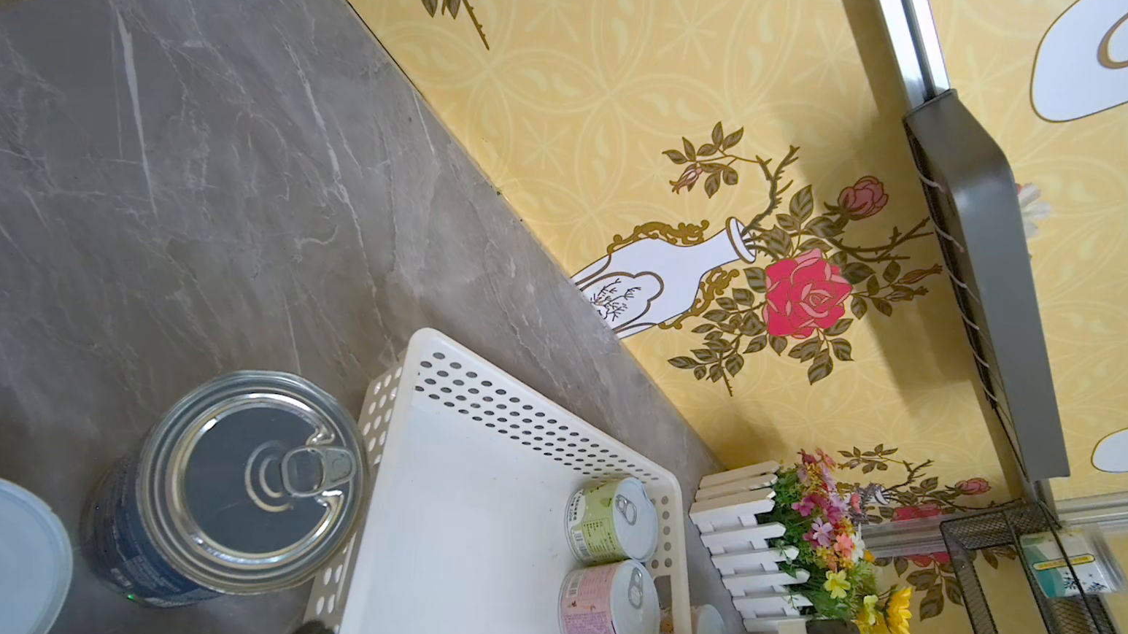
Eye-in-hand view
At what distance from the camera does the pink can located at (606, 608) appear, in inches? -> ~16.8 inches
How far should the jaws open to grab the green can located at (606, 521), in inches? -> ~3.7 inches
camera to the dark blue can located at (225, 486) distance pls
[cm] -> ~19.1 centimetres
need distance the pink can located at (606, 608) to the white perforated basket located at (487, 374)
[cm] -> ~21.9 centimetres
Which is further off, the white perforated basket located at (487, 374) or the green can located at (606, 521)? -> The green can
